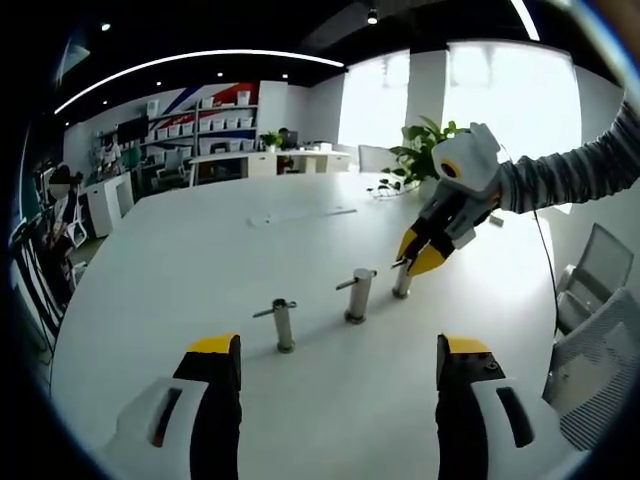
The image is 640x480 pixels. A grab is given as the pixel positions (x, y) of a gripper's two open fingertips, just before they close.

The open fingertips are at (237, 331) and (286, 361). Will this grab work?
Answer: No

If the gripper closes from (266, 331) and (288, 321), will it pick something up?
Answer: No

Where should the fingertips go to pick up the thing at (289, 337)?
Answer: [[249, 344], [306, 312]]

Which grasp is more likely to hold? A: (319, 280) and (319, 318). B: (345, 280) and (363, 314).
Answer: B

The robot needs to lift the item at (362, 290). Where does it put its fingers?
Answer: [[325, 303], [379, 290]]

